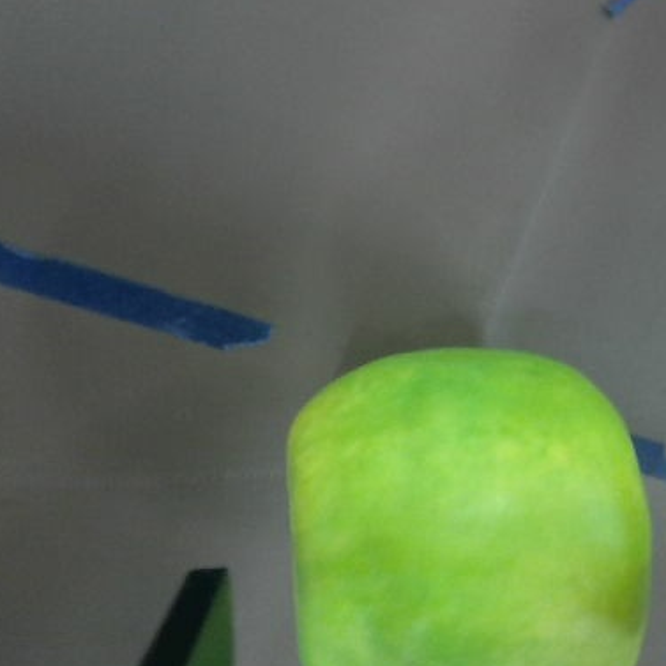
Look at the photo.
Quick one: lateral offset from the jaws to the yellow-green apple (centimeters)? Approximately 0.2 cm to the right.
